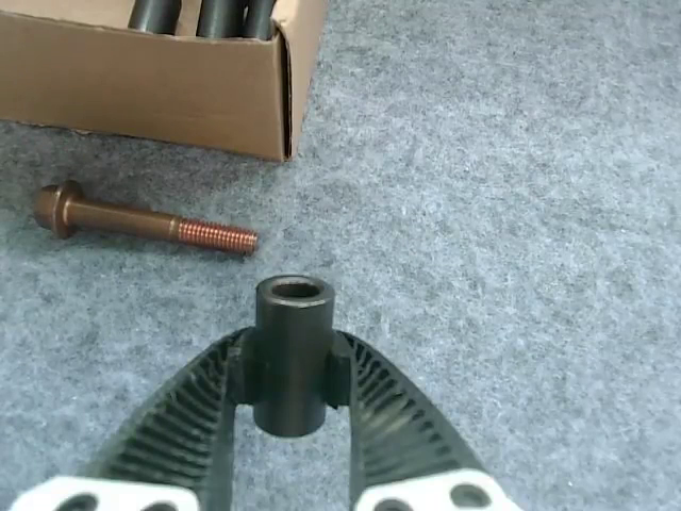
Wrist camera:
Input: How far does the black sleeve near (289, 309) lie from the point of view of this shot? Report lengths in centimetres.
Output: Approximately 10.8 centimetres.
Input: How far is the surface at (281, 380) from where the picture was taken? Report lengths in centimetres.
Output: 11.2 centimetres or so.
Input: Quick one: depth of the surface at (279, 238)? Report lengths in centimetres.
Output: Depth: 17.3 centimetres.
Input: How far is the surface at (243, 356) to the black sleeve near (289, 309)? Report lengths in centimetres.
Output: Best guess: 1.6 centimetres.
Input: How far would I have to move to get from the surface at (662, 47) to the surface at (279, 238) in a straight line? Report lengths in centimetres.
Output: About 19.7 centimetres.
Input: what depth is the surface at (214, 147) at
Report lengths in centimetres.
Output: The surface at (214, 147) sits about 18.3 centimetres away.
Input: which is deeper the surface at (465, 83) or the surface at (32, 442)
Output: The surface at (465, 83) sits farther back.
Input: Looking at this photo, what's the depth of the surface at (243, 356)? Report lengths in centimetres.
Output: About 11.2 centimetres.
